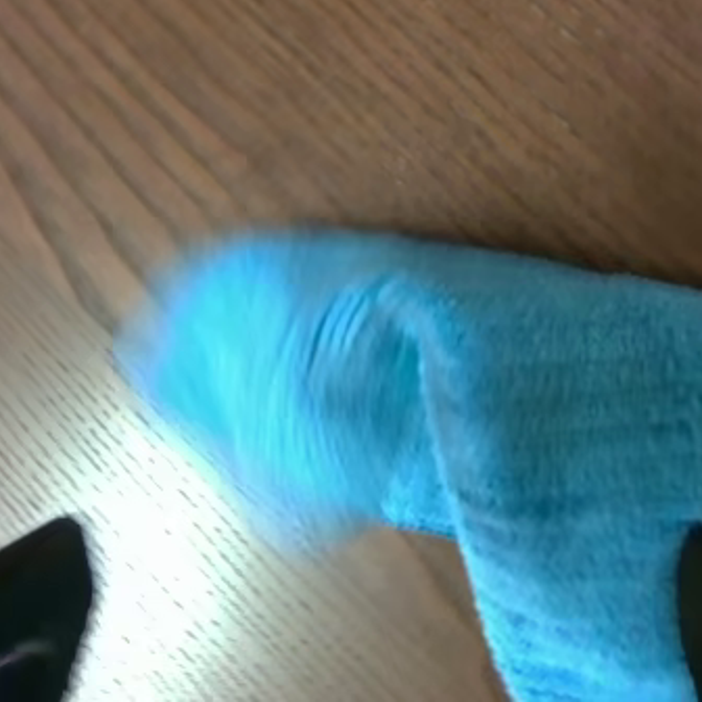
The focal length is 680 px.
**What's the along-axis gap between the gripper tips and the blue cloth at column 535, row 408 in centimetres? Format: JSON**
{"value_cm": 7.6}

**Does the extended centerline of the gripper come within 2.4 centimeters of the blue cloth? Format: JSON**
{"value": false}

